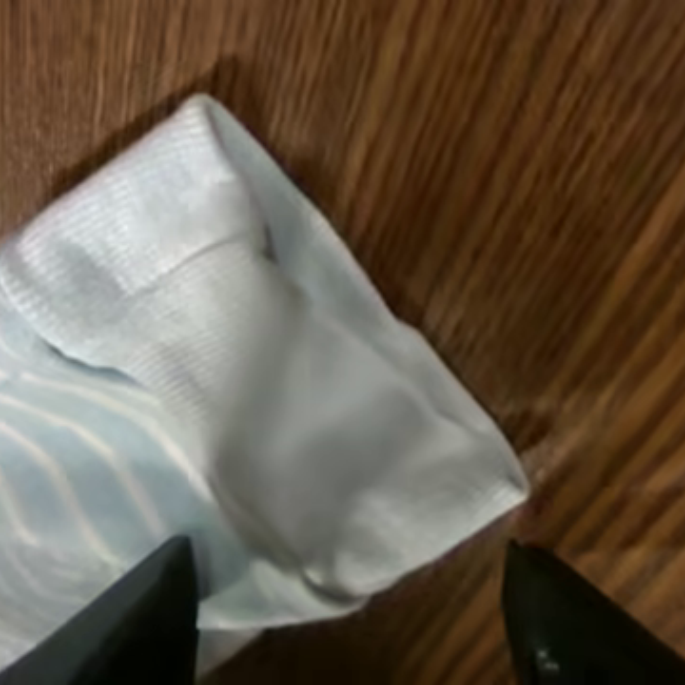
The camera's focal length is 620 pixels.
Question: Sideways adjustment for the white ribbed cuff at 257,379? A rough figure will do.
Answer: left: 15 mm

